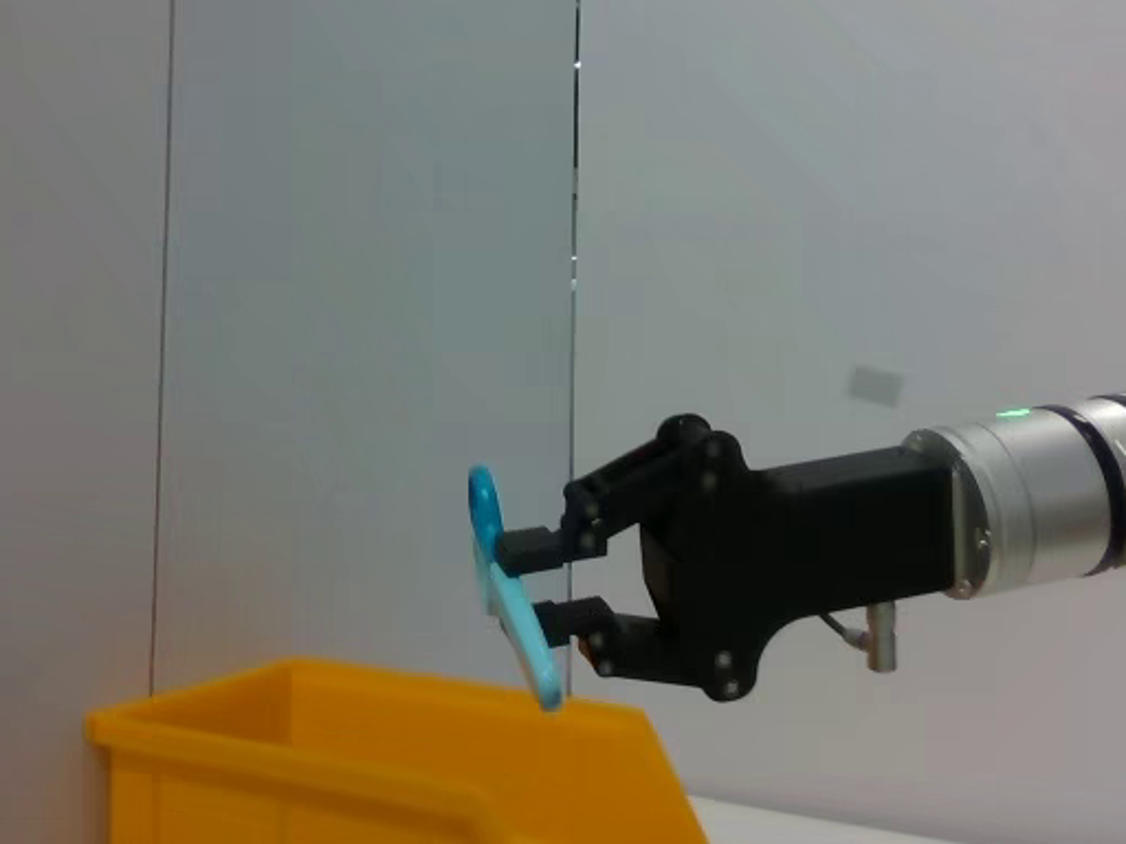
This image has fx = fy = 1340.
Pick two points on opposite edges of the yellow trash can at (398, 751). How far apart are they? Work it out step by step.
True span: about 22.4 cm
Endpoints: (108, 751), (663, 751)
Span in the image = 663 - 108 = 555 px
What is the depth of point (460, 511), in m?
0.792
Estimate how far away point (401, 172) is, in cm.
73.4
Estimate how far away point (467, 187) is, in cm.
79.5
